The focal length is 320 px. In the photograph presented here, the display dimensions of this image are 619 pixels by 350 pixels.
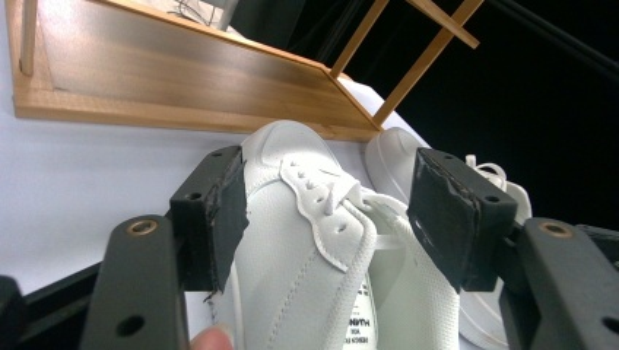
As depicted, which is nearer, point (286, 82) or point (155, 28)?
point (155, 28)

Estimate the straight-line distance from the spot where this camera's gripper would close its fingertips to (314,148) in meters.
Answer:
0.137

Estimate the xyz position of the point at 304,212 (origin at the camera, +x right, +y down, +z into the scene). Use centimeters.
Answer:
(-0.3, 1.8, 15.0)

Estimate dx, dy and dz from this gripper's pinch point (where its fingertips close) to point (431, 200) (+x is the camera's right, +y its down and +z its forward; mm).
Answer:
(32, 12, -13)

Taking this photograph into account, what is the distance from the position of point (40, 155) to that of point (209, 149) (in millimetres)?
115

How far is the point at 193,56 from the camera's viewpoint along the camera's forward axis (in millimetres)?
374

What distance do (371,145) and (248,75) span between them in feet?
0.618

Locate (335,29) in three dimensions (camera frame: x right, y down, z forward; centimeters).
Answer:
(13.9, -79.9, 173.4)

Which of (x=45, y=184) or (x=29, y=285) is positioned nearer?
(x=29, y=285)

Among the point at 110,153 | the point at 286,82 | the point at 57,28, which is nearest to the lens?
the point at 110,153

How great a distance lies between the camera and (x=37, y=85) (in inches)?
8.51

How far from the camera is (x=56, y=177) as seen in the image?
18.6cm

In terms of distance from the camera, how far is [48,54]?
0.248 m

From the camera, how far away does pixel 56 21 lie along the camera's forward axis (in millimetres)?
284

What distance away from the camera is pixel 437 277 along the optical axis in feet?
0.452

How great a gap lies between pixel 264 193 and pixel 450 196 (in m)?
0.117

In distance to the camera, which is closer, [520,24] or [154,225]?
[154,225]

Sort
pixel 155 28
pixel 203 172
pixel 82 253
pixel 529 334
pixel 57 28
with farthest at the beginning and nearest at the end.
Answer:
1. pixel 155 28
2. pixel 57 28
3. pixel 82 253
4. pixel 203 172
5. pixel 529 334

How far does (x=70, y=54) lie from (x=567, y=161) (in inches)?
51.46

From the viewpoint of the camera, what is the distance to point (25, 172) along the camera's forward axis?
17.9cm

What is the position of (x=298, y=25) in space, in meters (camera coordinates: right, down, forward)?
(-0.068, -0.907, 1.911)

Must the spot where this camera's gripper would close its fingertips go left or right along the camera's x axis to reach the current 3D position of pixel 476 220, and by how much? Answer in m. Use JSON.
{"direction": "right", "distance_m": 0.034}

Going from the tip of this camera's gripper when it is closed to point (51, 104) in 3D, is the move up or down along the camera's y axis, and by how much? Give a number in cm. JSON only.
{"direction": "up", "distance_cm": 4.3}

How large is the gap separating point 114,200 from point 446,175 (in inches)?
7.61

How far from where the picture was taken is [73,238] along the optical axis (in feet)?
0.549

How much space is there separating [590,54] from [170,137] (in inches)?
50.14

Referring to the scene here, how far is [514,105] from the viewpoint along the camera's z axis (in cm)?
112.3
